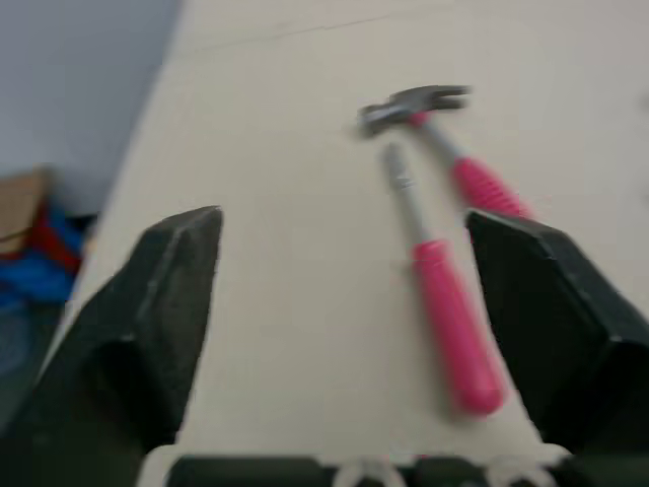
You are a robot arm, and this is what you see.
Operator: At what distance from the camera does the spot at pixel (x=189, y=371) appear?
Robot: About 2.9 inches.
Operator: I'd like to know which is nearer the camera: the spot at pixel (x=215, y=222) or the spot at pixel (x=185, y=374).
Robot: The spot at pixel (x=185, y=374).
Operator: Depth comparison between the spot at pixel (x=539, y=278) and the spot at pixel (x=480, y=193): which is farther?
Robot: The spot at pixel (x=480, y=193).
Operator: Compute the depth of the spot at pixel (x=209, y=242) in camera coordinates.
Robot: About 3.5 inches.
